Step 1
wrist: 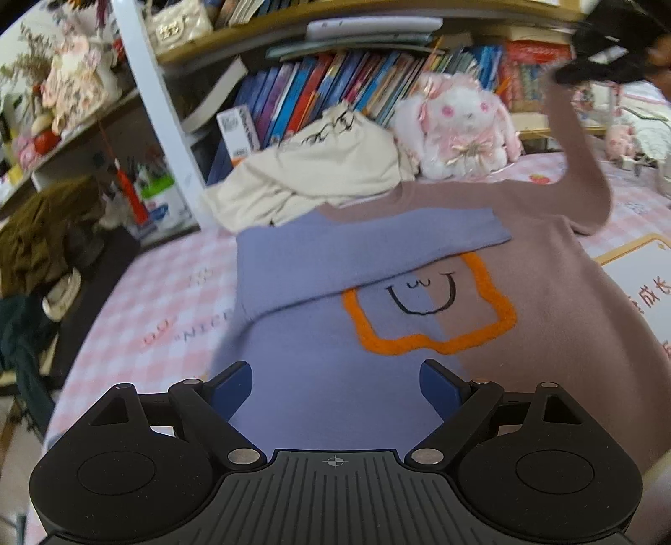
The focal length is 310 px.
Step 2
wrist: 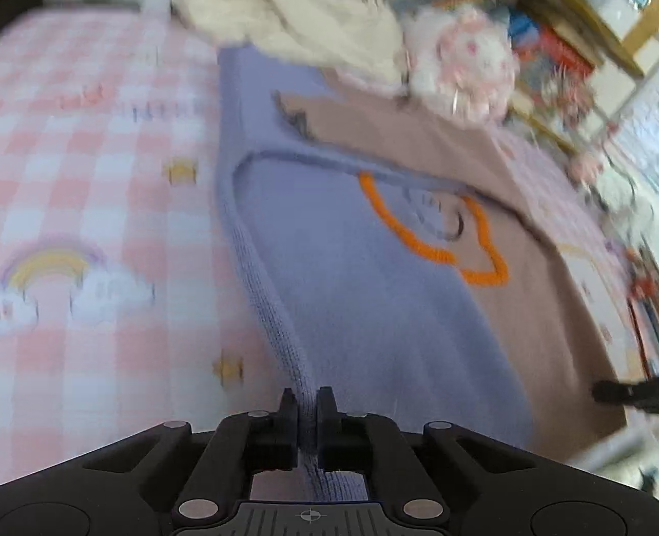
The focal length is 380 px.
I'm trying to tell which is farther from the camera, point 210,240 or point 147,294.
Point 210,240
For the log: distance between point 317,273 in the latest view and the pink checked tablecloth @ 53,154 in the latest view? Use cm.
Roughly 19.9cm
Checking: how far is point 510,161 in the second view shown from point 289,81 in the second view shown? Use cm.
Roughly 39.6cm
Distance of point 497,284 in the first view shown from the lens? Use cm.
Roughly 26.0cm
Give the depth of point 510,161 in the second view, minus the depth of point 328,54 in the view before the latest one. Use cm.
11.4cm
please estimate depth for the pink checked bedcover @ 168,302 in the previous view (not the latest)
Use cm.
Roughly 38.3cm
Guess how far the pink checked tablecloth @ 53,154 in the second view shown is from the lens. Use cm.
Roughly 20.5cm
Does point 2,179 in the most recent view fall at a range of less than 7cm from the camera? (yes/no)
No
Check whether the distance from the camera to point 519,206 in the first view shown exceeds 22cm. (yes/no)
Yes
